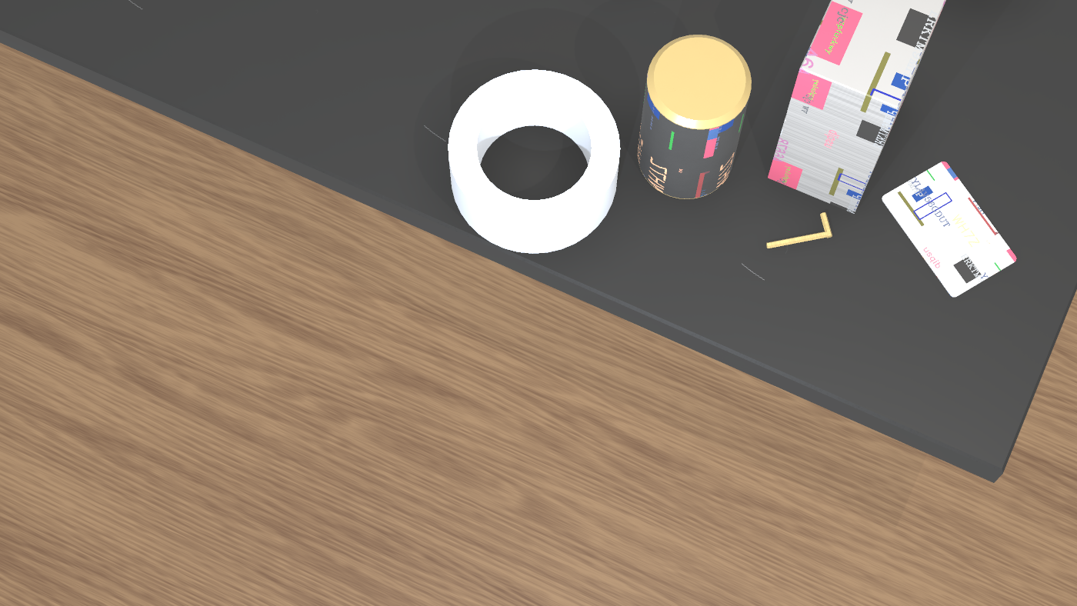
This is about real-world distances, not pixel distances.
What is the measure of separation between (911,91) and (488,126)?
0.299 metres

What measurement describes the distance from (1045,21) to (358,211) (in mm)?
922

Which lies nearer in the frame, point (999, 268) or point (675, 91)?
point (675, 91)

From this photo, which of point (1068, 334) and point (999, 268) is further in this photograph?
point (1068, 334)

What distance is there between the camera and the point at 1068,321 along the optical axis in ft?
6.691

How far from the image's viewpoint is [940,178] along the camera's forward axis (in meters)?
1.309

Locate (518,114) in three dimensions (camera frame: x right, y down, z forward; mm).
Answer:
(-14, -128, 1302)

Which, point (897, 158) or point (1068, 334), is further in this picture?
point (1068, 334)

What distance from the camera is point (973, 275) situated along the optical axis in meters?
1.285

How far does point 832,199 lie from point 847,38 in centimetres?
16.5

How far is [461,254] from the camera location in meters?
2.063

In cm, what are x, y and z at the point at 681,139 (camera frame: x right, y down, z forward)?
(9.1, -10.4, 121.1)

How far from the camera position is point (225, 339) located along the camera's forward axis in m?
2.030

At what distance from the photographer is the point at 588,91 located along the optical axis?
127.8cm

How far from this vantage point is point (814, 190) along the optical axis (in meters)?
1.294

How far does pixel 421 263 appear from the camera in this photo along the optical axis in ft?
6.757

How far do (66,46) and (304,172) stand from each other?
19.1cm
